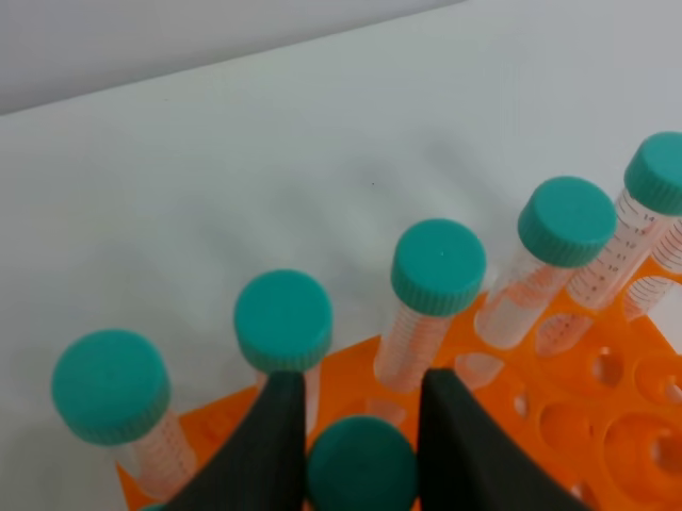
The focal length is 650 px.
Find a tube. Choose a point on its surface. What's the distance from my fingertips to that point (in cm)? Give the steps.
Where the fingertips would meet: at (364, 415), depth ≈ 12.4 cm
Tube: at (360, 467), depth ≈ 10.6 cm
Ahead = object depth - fingertip depth = 10.6 - 12.4 = -1.8 cm
Right of the fingertips ≈ -0.1 cm
Down from the fingertips ≈ 0.4 cm
Straight-line distance = √(ahead² + right² + down²) = √((-1.8)² + (-0.1)² + 0.4²) = 1.8 cm
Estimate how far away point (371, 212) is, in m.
0.282
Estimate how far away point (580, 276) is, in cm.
19.7
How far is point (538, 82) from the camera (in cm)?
33.3
